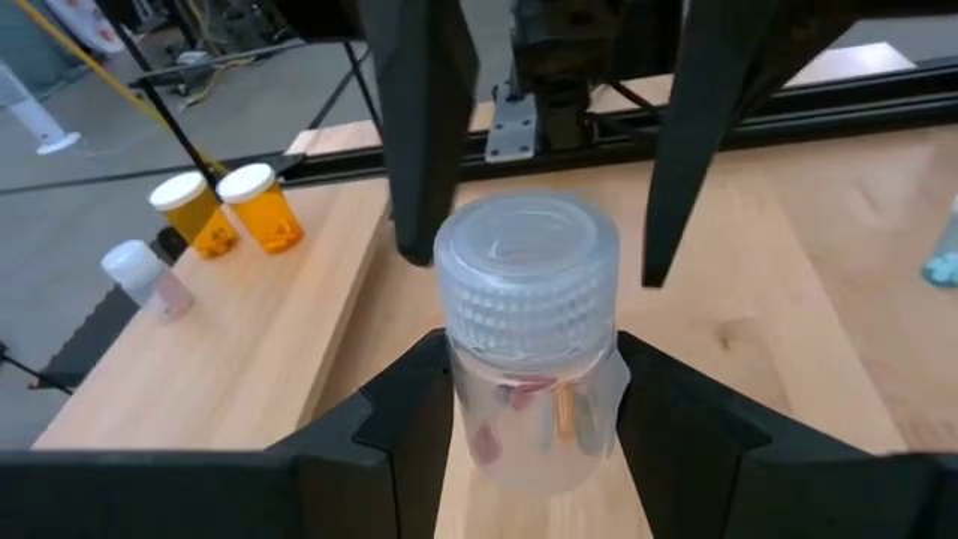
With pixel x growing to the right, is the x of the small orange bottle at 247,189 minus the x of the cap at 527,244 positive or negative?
Negative.
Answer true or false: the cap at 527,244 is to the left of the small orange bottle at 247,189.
False.
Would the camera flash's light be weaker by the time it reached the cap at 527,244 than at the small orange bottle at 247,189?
No.
